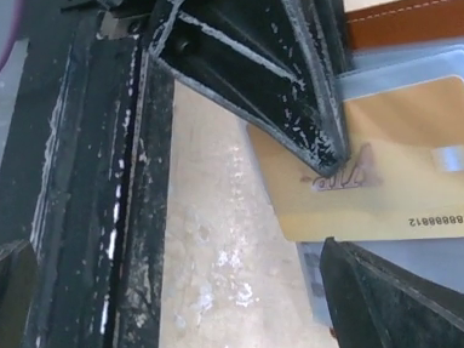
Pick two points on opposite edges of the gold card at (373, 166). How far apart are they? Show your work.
True size ≈ 5.3 cm
Edges: (356, 98), (392, 239)
Apparent size = √((392 − 356)² + (239 − 98)²) = 146 px
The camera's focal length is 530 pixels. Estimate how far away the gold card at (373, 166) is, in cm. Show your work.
Depth = focal length × true size / apparent size = 530 × 5.3 / 146 = 19.2 cm
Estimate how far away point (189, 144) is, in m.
0.358
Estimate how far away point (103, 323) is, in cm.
32.4
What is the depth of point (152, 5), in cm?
19.9
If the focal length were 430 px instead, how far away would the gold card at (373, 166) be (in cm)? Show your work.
Depth = focal length × true size / apparent size = 430 × 5.3 / 146 = 15.6 cm
